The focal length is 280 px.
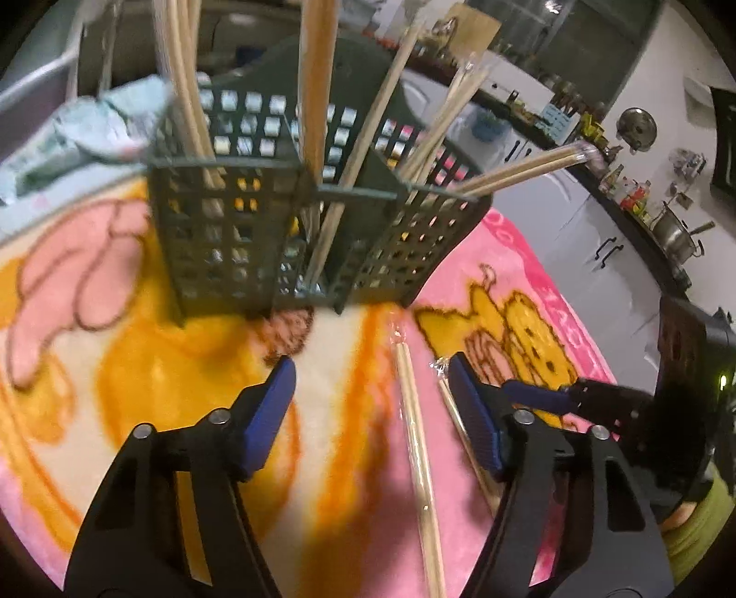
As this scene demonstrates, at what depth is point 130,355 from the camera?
0.118 metres

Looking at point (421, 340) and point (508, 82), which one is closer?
point (421, 340)

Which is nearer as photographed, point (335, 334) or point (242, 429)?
point (242, 429)

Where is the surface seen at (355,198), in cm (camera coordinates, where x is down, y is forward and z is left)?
(-4.3, 12.2, 0.5)

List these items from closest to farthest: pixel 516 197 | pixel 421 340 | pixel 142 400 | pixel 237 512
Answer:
pixel 237 512 < pixel 142 400 < pixel 421 340 < pixel 516 197

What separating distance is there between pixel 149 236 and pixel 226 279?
0.103 meters

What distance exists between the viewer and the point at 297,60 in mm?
112

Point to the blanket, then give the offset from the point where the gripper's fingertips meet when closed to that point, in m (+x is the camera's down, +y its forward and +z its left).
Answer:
(138, 368), offset (0.007, -0.014, 0.128)

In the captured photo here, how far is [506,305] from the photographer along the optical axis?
28.9 centimetres

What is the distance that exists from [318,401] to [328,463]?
37 mm

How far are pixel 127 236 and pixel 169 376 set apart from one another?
123mm

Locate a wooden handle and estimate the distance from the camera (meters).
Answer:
(318,92), 0.063 meters

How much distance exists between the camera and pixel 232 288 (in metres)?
0.145

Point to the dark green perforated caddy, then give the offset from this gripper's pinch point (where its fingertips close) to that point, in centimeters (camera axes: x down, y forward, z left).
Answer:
(221,239), offset (-5.9, -1.6, 6.6)

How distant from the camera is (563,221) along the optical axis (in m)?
1.137

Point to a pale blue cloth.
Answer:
(92, 129)

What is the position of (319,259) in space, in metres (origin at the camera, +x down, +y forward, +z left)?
(-0.021, 0.170, 0.029)

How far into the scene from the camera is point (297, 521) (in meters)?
0.105

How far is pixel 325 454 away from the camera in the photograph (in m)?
0.135

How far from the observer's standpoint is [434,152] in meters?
0.177

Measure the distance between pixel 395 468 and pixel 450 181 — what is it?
0.185 metres
